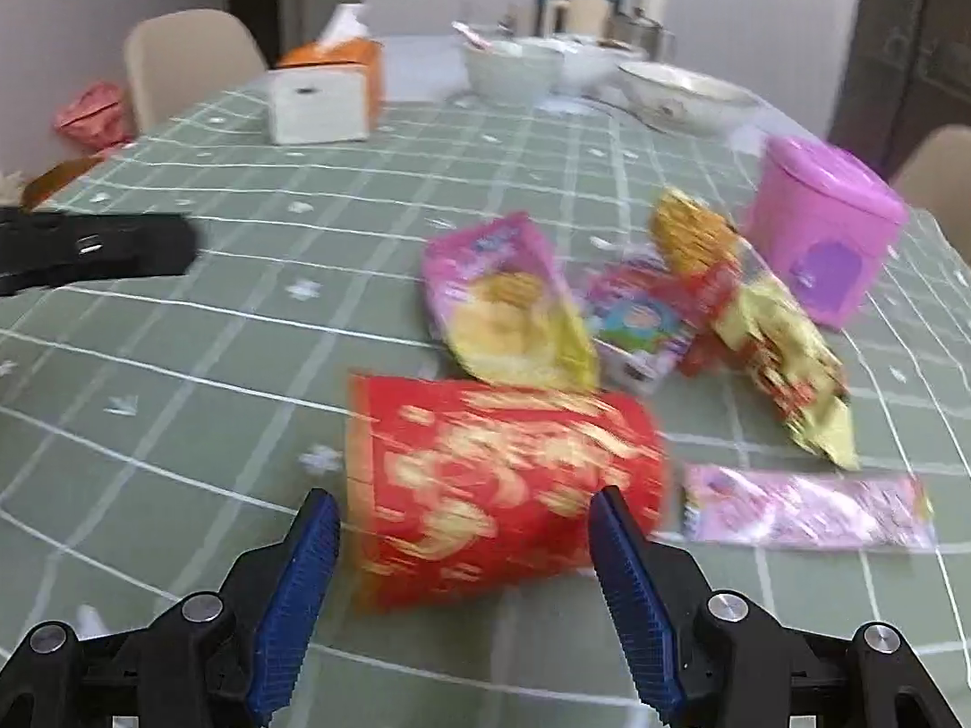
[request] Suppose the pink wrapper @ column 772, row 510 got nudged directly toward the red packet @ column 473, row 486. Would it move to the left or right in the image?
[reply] left
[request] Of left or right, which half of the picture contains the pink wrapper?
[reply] right
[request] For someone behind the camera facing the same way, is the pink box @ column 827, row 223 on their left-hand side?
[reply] no
